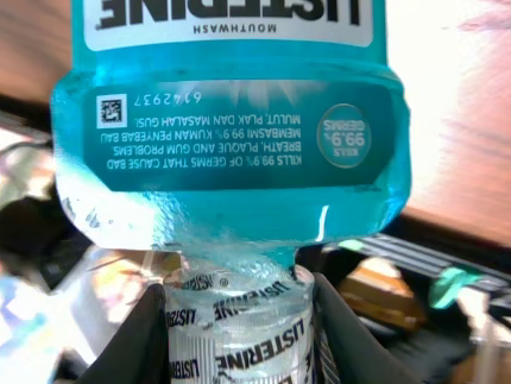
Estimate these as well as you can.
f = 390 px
Jaw opening for the label at 209,134? Answer: About 1.9cm.
the depth at the label at 209,134? Answer: About 6.8cm.
What's the end-to-end length of the label at 209,134? Answer: About 5.8cm.
What distance separates the bottle at 231,112 from the camera? Answer: About 6.7cm.
